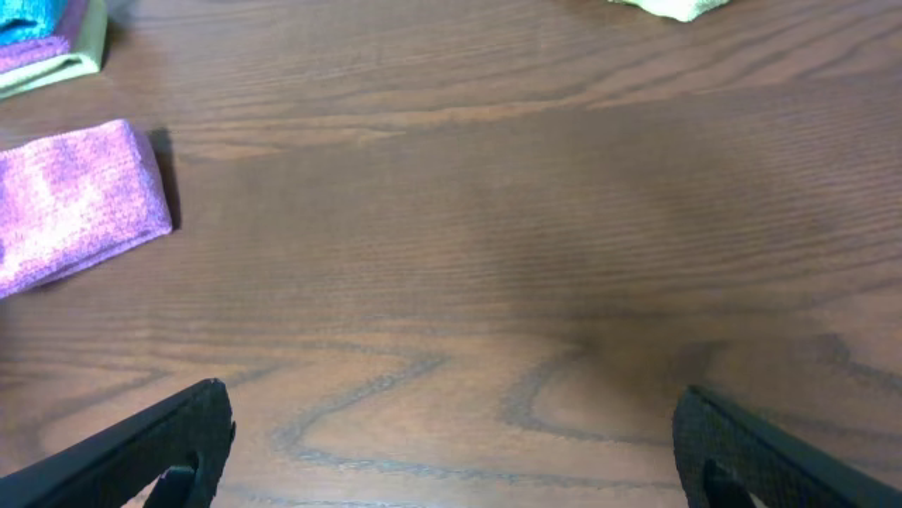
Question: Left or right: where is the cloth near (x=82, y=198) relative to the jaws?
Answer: Left.

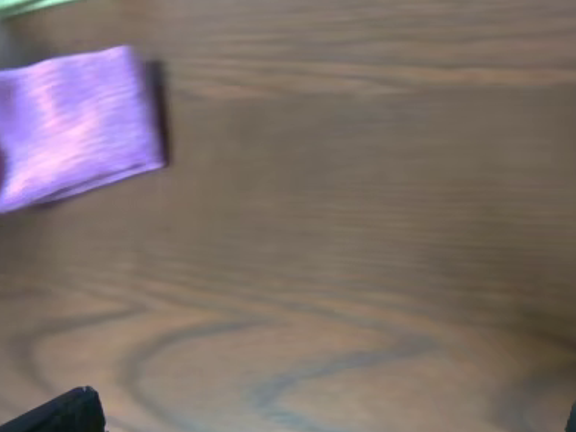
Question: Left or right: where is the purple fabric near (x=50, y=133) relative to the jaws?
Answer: Left.

